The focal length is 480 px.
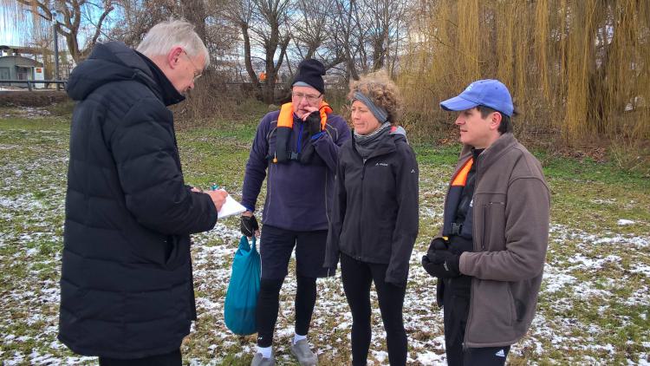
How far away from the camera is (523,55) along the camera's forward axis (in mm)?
11273

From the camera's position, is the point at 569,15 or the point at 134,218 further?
the point at 569,15

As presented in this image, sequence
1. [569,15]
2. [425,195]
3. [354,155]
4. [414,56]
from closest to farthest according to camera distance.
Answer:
[354,155], [425,195], [569,15], [414,56]

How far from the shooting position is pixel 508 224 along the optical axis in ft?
6.23

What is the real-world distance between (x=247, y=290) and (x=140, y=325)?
1425 mm

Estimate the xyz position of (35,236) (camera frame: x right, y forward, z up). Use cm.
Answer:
(-356, 588, -65)

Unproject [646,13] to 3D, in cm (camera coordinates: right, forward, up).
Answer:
(641, 955, 338)

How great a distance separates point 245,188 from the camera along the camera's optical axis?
3289 mm

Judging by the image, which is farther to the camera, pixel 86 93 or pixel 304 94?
pixel 304 94

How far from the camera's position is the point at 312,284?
315 centimetres

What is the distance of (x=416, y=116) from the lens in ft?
48.1

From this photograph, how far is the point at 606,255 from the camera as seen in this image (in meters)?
5.31

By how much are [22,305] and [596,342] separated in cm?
456

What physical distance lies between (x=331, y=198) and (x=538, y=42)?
31.7ft

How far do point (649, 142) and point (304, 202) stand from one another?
10271 millimetres

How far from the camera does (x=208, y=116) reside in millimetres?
21516

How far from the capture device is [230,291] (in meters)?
3.15

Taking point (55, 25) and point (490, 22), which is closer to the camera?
point (490, 22)

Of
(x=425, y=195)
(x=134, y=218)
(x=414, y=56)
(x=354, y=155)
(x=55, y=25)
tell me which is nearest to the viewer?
(x=134, y=218)

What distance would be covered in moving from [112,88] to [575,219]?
6748 mm

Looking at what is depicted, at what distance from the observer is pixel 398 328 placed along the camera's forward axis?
269 cm

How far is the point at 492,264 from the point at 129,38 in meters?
22.2

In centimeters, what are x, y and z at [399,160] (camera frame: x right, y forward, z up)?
(40, 258, 12)
